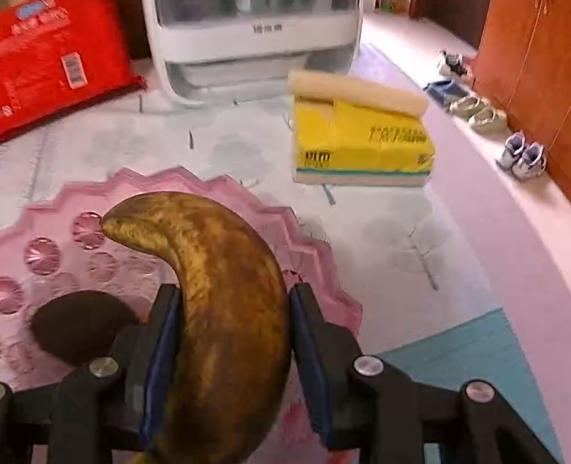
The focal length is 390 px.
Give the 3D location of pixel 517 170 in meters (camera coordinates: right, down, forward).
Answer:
(1.058, -0.243, 1.484)

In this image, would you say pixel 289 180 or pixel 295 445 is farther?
pixel 289 180

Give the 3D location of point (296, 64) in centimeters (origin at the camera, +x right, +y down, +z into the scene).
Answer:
(1.7, -20.3, 43.6)

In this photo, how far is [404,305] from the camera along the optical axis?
0.954 feet

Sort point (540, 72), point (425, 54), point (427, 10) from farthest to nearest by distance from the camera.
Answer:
point (427, 10), point (425, 54), point (540, 72)

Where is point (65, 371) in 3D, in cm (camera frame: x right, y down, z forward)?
(-15.4, 10.6, 23.0)

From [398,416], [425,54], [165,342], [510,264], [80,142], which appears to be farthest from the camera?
[425,54]

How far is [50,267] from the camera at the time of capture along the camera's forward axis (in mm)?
249

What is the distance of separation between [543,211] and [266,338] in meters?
1.713

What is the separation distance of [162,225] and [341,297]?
124 mm

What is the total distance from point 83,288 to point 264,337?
0.218 m

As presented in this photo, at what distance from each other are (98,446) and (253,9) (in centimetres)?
41.1

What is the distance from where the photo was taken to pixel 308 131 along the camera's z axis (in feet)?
1.117

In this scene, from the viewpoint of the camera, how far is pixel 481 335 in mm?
274

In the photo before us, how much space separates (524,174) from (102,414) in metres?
1.818

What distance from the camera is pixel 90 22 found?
1.219 feet

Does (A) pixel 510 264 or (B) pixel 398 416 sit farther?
(A) pixel 510 264

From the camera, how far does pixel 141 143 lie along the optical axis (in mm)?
396

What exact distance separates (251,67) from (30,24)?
28.3 cm

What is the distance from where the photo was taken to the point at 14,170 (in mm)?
361

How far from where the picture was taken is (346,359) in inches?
3.49

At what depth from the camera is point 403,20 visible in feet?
8.551

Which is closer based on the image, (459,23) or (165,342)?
(165,342)
